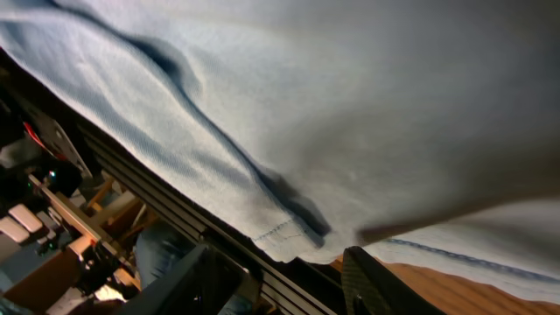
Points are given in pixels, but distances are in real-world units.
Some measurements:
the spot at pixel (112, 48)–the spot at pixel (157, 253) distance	88.7 cm.
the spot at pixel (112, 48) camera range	12.4 cm.
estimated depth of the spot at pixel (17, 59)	15.4 cm.
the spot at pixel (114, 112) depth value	14.1 cm.
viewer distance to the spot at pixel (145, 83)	12.1 cm.
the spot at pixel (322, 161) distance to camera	9.6 cm.
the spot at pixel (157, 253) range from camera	88.2 cm.
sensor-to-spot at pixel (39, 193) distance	138.1 cm.
